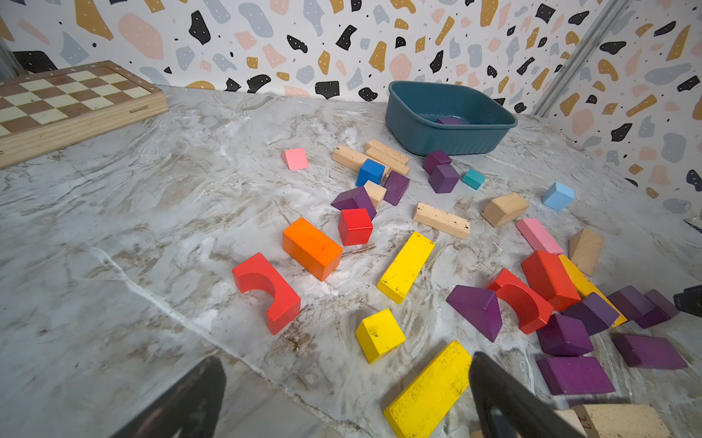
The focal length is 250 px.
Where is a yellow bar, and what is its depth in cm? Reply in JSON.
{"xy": [420, 406], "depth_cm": 18.3}
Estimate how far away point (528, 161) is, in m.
0.518
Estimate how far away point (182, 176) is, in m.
0.294
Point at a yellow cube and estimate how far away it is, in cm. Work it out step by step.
Pixel: (378, 332)
Edges: (360, 345), (397, 323)
Size in pixels = √((397 − 360)² + (345 − 323)²) = 43 px
Physical size ≈ 3.5 cm
Depth = focal length × physical size ÷ size in pixels = 250 × 3.5 ÷ 43 = 20.3 cm
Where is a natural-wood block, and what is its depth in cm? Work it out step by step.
Pixel: (447, 222)
Edges: (416, 211), (470, 231)
Size in pixels = √((470 − 416)² + (231 − 211)²) = 58 px
Physical size ≈ 7.3 cm
Depth = focal length × physical size ÷ size in pixels = 250 × 7.3 ÷ 58 = 31.5 cm
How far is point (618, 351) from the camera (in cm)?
26.8
